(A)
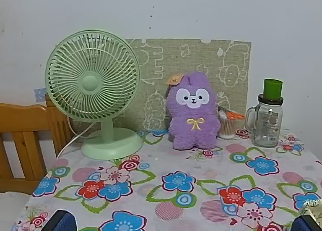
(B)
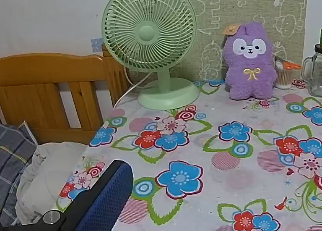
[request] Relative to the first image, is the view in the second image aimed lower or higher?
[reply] lower
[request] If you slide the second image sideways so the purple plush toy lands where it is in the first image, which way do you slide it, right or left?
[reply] left
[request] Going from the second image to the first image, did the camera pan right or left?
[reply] right
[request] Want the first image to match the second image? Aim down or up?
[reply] down
